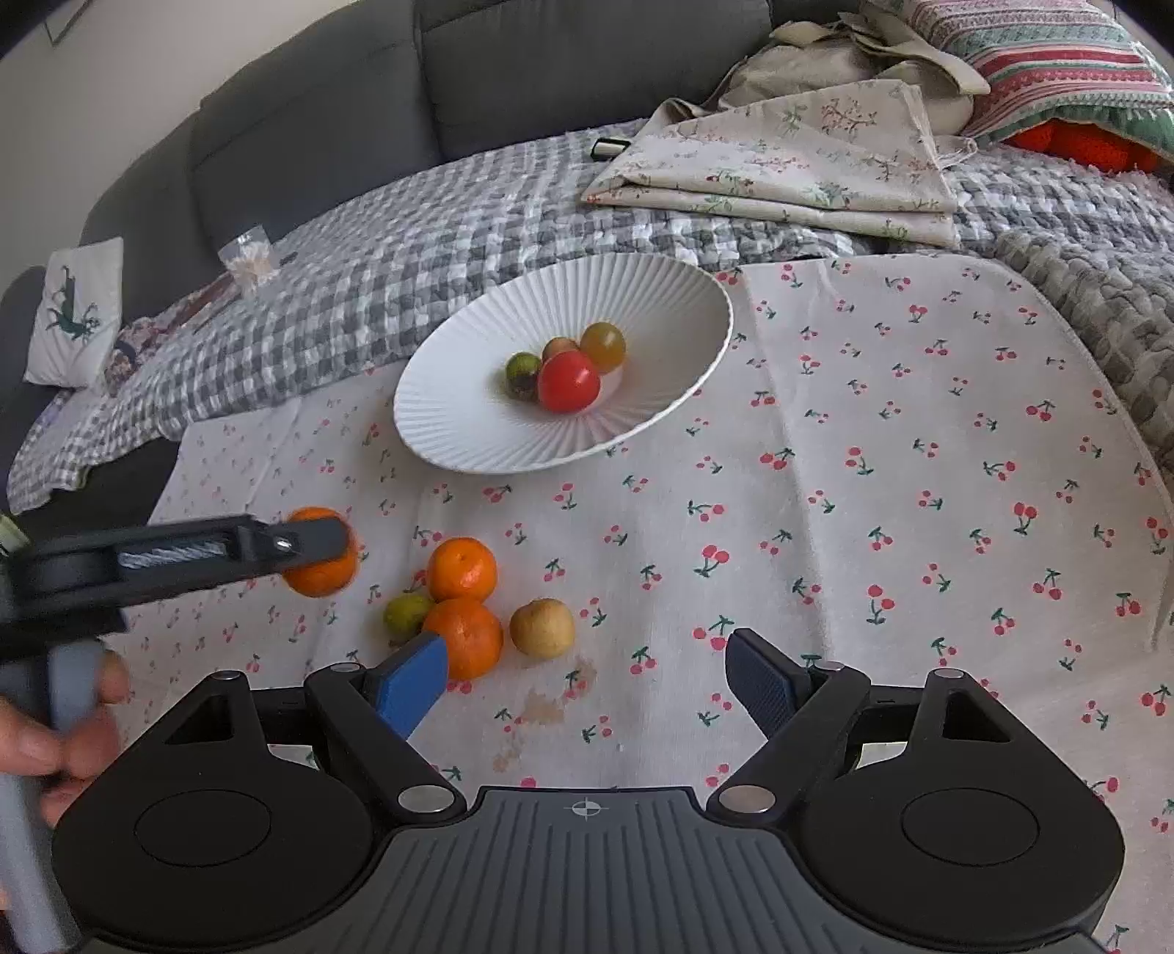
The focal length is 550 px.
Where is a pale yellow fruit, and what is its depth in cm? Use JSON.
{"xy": [544, 624], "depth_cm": 22.6}
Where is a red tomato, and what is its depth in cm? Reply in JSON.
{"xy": [569, 379], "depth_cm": 31.1}
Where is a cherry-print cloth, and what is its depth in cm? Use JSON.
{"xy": [907, 478], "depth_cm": 23.5}
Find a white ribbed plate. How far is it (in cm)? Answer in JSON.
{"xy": [458, 419], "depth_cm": 32.7}
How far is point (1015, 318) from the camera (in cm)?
24.7
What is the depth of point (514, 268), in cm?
40.6
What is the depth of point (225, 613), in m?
0.32
